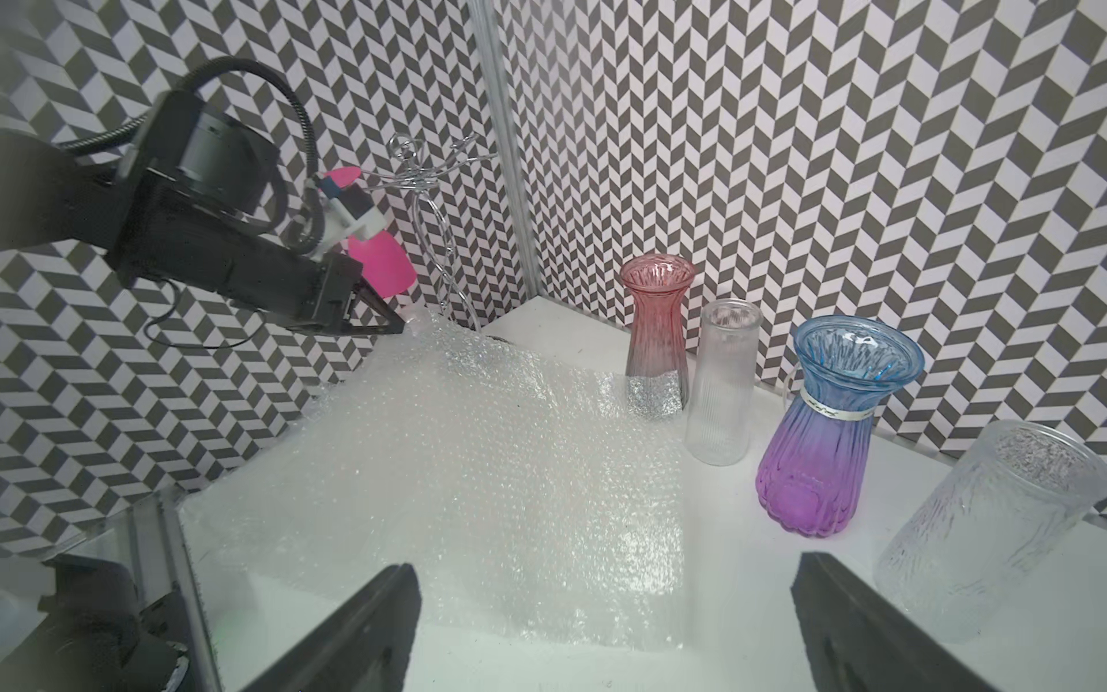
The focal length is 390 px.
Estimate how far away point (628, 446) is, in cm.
55.6
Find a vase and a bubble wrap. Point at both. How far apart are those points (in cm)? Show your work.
Vase: pixel (859, 361), depth ≈ 35.2 cm
Bubble wrap: pixel (478, 462), depth ≈ 54.1 cm
Gap across the image ≈ 41.2 cm
Depth gap = 54.1 − 35.2 = 18.9 cm
Straight-line distance = √(gap across the image² + depth gap²) = √(41.2² + 18.9²) = 45.3 cm
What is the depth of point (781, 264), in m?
0.550
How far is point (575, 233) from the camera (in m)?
0.789
